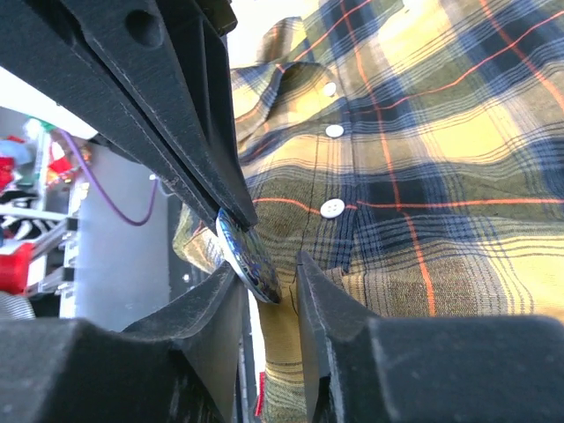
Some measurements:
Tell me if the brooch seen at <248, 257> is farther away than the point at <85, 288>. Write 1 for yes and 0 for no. 0
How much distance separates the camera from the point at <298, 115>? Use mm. 359 mm
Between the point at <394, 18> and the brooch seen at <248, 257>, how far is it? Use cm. 28.3 cm
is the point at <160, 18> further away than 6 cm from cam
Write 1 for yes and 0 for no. 1
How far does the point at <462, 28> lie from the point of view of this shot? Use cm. 26.7 cm
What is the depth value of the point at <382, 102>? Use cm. 30.8 cm
